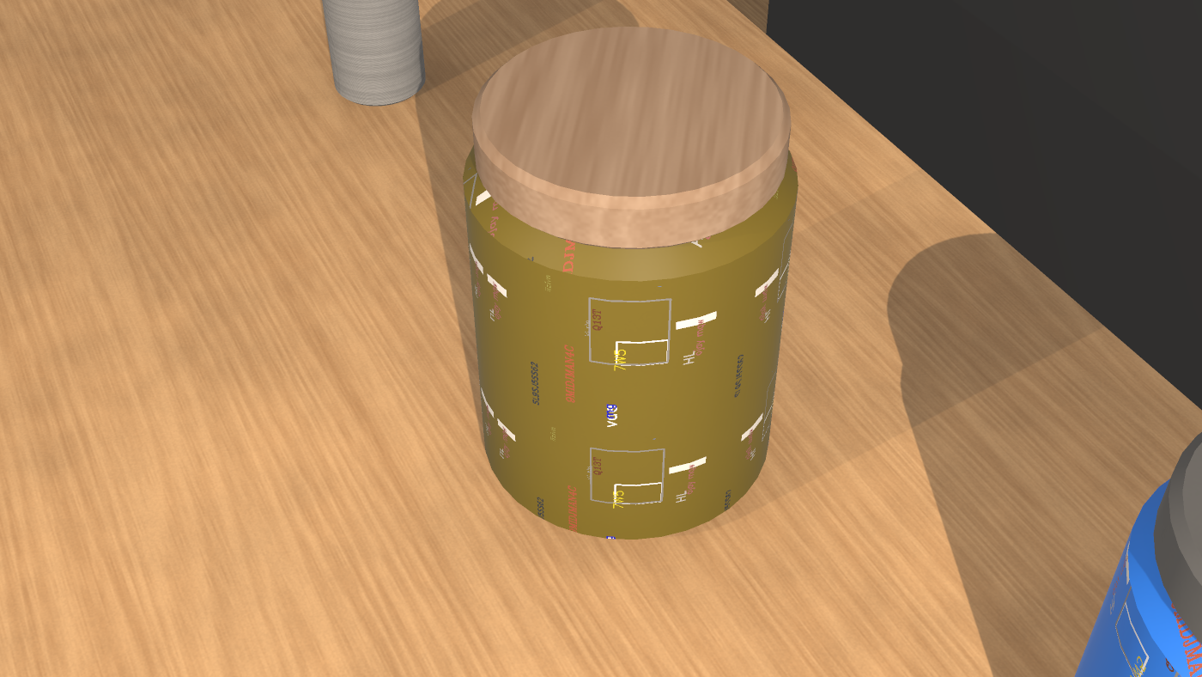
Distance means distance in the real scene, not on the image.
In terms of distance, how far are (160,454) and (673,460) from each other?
6.18 inches

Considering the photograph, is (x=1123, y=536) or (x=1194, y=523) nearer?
(x=1194, y=523)

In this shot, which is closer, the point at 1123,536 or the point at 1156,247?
the point at 1123,536

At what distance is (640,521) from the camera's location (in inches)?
15.15

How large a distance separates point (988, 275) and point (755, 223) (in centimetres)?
17.2

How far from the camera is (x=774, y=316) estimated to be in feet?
1.195

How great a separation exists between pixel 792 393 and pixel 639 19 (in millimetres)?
227

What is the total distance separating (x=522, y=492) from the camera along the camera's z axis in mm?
395

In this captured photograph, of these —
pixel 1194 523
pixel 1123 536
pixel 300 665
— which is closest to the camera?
pixel 1194 523

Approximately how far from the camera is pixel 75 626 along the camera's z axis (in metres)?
0.376

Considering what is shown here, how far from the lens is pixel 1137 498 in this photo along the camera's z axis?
0.408 meters

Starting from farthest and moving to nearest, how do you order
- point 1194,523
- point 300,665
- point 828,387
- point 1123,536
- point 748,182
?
point 828,387 → point 1123,536 → point 300,665 → point 748,182 → point 1194,523

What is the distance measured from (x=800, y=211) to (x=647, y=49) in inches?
6.21

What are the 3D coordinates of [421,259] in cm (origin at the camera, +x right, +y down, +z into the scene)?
(-6.1, -2.7, 48.7)

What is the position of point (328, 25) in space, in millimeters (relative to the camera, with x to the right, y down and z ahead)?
(-103, -118, 540)

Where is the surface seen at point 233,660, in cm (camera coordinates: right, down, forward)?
(-9.5, 8.3, 36.8)

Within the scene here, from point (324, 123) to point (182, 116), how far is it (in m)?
0.056

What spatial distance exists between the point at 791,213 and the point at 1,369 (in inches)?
10.13

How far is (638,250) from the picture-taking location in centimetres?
32.7

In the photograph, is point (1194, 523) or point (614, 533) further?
point (614, 533)

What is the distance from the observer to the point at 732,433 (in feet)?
1.234

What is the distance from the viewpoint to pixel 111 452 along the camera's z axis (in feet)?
1.384

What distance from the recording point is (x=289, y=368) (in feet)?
1.469
